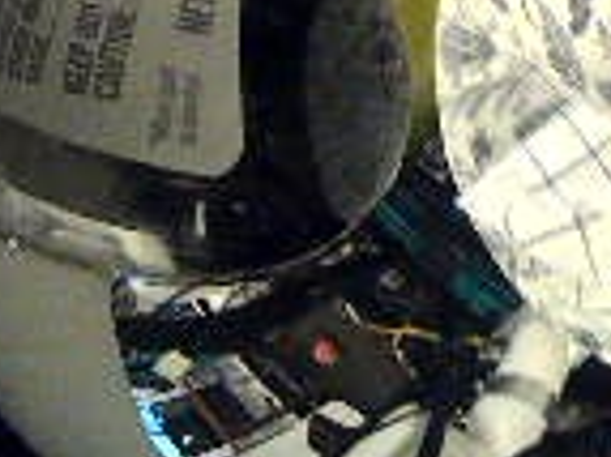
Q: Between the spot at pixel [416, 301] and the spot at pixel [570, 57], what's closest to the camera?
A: The spot at pixel [570, 57]
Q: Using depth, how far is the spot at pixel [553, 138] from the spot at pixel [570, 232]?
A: Approx. 116 millimeters
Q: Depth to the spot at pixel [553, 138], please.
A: Approx. 254 millimeters
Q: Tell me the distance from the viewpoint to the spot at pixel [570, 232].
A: Approx. 203 millimeters
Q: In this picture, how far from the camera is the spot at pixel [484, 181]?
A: Approx. 286 millimeters
